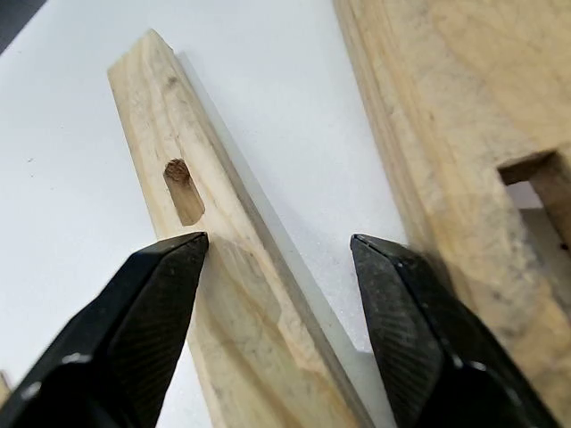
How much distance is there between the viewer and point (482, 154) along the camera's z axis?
0.07 m

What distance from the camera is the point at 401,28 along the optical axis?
3.62 inches

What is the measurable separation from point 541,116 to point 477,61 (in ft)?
0.07

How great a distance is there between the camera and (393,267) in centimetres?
6.8

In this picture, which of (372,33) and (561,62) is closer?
(561,62)

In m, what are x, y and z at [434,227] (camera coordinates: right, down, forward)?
(0.039, 0.000, 0.071)

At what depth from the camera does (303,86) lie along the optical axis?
0.13m

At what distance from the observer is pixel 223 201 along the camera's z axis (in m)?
0.11

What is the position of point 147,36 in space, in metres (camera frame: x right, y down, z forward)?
(-0.074, -0.103, 0.145)

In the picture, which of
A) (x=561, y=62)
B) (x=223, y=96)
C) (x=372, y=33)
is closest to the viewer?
(x=561, y=62)

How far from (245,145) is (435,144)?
84 millimetres

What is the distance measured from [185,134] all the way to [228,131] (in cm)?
2.4

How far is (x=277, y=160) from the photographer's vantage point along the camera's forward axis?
0.12 meters

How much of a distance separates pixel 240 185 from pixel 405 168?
0.222ft

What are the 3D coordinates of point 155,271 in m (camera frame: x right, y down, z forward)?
(-0.032, 0.011, 0.067)

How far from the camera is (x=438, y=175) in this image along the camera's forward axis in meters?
0.07

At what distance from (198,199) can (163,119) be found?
4.5 centimetres

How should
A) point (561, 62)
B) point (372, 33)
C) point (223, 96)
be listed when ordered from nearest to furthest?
point (561, 62) → point (372, 33) → point (223, 96)

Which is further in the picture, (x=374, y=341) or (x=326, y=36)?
(x=326, y=36)

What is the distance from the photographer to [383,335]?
0.07 meters

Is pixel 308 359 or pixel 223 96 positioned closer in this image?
pixel 308 359

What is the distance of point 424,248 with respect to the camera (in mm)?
79

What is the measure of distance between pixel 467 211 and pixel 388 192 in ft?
0.12
